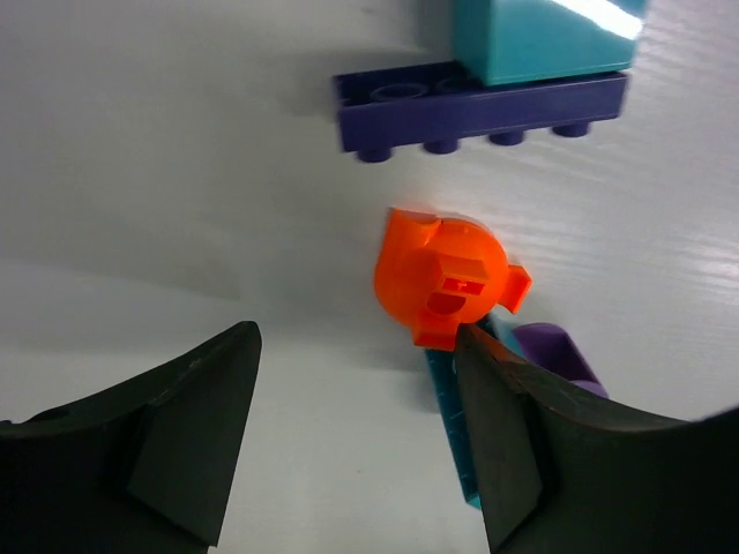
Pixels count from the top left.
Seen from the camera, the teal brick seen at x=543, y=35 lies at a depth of 3.5 inches.
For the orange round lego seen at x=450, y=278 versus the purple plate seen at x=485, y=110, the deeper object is the orange round lego.
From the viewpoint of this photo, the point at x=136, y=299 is 6.2 inches away.
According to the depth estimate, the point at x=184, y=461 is 3.7 inches from the camera.
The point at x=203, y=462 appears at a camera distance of 4.1 inches.
